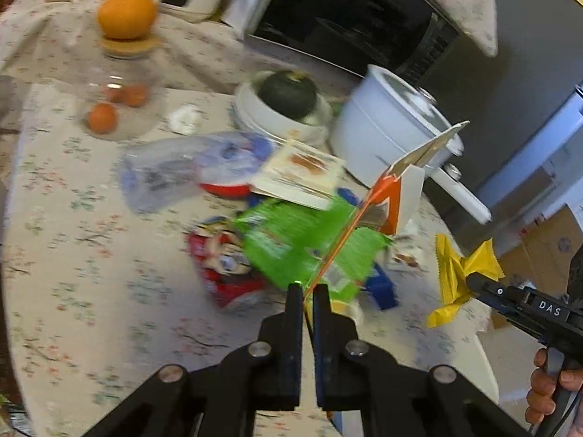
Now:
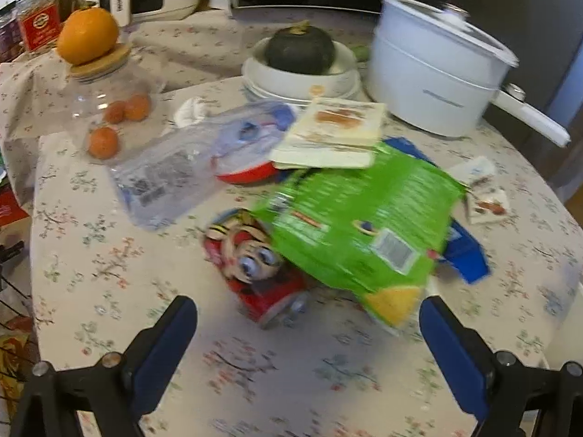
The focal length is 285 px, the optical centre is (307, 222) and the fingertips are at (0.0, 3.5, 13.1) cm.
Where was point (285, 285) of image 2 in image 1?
[248, 283]
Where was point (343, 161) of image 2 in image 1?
[306, 201]
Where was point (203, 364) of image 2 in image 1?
[171, 335]
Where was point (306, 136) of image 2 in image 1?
[281, 173]
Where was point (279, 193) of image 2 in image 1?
[255, 212]
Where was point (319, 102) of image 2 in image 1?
[294, 145]
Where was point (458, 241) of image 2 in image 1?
[377, 278]
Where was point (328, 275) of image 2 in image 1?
[283, 281]
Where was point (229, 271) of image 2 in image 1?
[210, 263]
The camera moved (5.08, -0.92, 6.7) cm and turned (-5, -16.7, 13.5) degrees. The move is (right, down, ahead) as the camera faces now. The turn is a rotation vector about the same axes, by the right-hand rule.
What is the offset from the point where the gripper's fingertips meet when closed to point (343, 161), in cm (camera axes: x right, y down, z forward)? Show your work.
In image 1: (306, 201)
Lens distortion: small
Without the rotation = (306, 201) rotated by (5, 16.7, -13.5) degrees = (383, 165)
Disparity in x = 383 - 343 = 40 px
Pixels from centre = 383 - 307 = 76 px
Depth = (focal length * move right - pixels from centre * move ahead) / disparity = (285 * 5.08 - 76 * 6.7) / 40 = (1447.8 - 509.2) / 40 = 938.6 / 40 = 23.5 cm
Right of the camera = (x - centre x) * depth / focal length = (343 - 307) * 23.5 / 285 = 3.0 cm
Down from the camera = (y - centre y) * depth / focal length = (161 - 222) * 23.5 / 285 = -5.0 cm
Offset = (right, down, depth) - fingertips = (3.0, -5.0, 23.5) - (0.0, 3.5, 13.1) = (3.0, -8.5, 10.4) cm
Between the fingers? no
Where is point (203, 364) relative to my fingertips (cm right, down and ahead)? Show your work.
In image 1: (171, 335)
Lens distortion: significant, but it mostly cancels in the depth
Without the rotation = (171, 335) rotated by (5, 16.7, -13.5) degrees = (288, 316)
Disparity in x = 288 - 203 = 85 px
Pixels from centre = 288 - 307 = -19 px
Depth = (focal length * move right - pixels from centre * move ahead) / disparity = (285 * 5.08 - (-19) * 6.7) / 85 = (1447.8 - (-127.3)) / 85 = 1575.1 / 85 = 18.5 cm
Right of the camera ~ -7.8 cm
Down from the camera ~ 10.7 cm
Offset = (right, down, depth) - fingertips = (-7.8, 10.7, 18.5) - (0.0, 3.5, 13.1) = (-7.8, 7.2, 5.4) cm
Between the fingers? no
